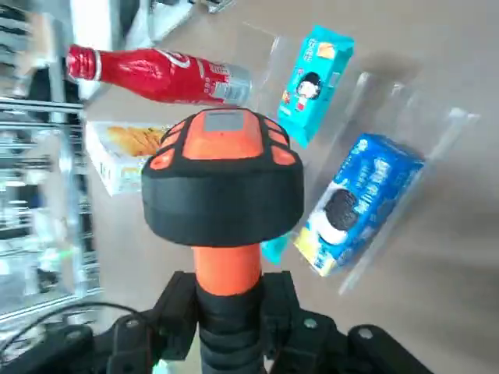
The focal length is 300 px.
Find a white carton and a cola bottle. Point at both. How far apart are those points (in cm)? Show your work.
White carton: at (128, 152), depth: about 30.8 cm
Cola bottle: at (156, 72), depth: about 28.7 cm
Gap in the image plane: about 8.2 cm
Depth gap = 30.8 - 28.7 = 2.1 cm
Total distance = sqrt(gap in the image plane^2 + depth gap^2) = sqrt(8.2^2 + 2.1^2) = 8.5 cm
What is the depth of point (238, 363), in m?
0.121
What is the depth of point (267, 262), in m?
0.591
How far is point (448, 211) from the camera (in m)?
0.350
